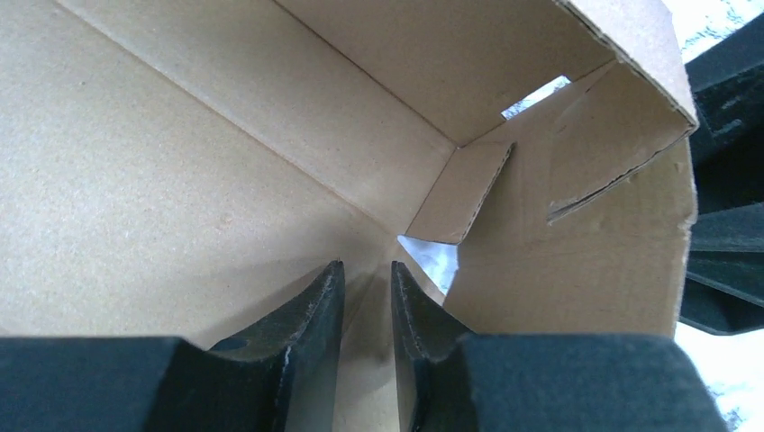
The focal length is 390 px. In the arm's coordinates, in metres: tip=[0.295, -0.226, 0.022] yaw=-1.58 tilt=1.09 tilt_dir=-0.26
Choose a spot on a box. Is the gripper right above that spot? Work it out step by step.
Box: pixel (242, 137)
Going straight down, the gripper lands at: (358, 270)
Error right in the picture ~ -0.046 m
Error up in the picture ~ 0.048 m
Picture right, in the arm's axes = (cos(yaw), sin(yaw)) = (cos(-1.58), sin(-1.58)) = (-0.009, -1.000)
Picture up, in the arm's axes = (-sin(yaw), cos(yaw)) = (1.000, -0.009)
Move = error right * picture right + error up * picture up = -0.046 * (-0.009, -1.000) + 0.048 * (1.000, -0.009) = (0.048, 0.046) m
Target = tip + move = (0.295, -0.226) + (0.048, 0.046) = (0.343, -0.180) m
Distance to move = sqrt(0.048**2 + 0.046**2) = 0.066 m
Lined up (within 0.02 m)? 0.066 >= 0.02, so no
